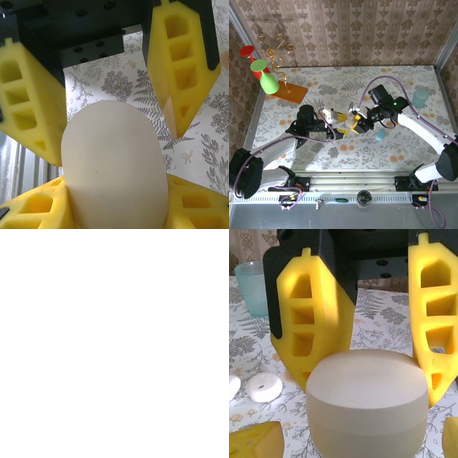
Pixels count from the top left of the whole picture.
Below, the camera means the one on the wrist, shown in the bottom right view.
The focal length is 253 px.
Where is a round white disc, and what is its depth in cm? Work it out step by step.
Position in the image: (265, 387)
Edge pixels: (246, 387), (282, 387)
Size in the image = 282 − 246 = 36 px
Physical size ≈ 4.8 cm
Distance = focal length × physical size / size in the image = 253 × 4.8 / 36 = 33.7 cm
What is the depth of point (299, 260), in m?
0.10
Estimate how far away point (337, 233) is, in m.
0.12
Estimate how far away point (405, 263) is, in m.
0.13
